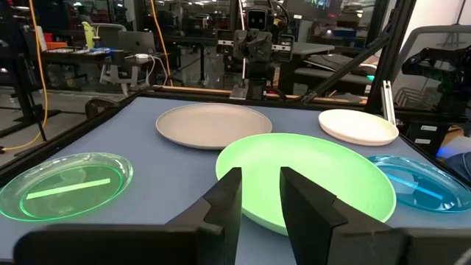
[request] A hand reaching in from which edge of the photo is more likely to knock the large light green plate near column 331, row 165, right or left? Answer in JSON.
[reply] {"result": "right"}
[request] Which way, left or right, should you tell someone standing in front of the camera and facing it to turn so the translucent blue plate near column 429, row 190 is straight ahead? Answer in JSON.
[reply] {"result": "left"}
